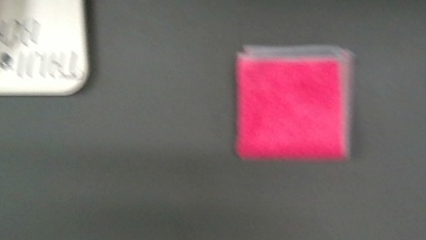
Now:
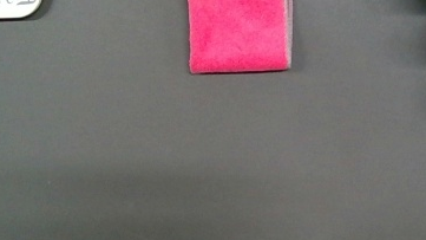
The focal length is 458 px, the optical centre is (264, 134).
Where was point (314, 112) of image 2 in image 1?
[370, 203]
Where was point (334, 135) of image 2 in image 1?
[391, 228]
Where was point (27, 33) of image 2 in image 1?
[69, 109]
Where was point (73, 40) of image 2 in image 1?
[116, 117]
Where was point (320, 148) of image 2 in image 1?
out of view
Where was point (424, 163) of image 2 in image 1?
out of view
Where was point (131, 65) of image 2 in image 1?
[175, 145]
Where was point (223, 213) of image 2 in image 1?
out of view
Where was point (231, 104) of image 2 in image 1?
[280, 190]
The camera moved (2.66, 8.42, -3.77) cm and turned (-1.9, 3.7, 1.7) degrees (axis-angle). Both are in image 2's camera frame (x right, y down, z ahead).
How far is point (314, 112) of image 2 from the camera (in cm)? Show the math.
Match in image 1: (370, 203)
Lens distortion: small
Without the rotation = (370, 203) rotated by (1.9, -3.7, -1.7) degrees = (341, 184)
Parallax in y = 184 - 112 = 72 px
Pixels from centre = 184 - 134 = 50 px
Depth = (focal length * move down - pixels from centre * move ahead) / parallax = (458 * 8.42 - 50 * (-3.77)) / 72 = (3856.36 - (-188.5)) / 72 = 4044.86 / 72 = 56.2 cm
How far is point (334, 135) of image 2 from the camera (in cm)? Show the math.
Match in image 1: (391, 228)
Lens distortion: small
Without the rotation = (391, 228) rotated by (1.9, -3.7, -1.7) degrees = (361, 208)
Parallax in y = 208 - 135 = 73 px
Pixels from centre = 208 - 134 = 74 px
Depth = (focal length * move down - pixels from centre * move ahead) / parallax = (458 * 8.42 - 74 * (-3.77)) / 73 = (3856.36 - (-278.98)) / 73 = 4135.34 / 73 = 56.6 cm
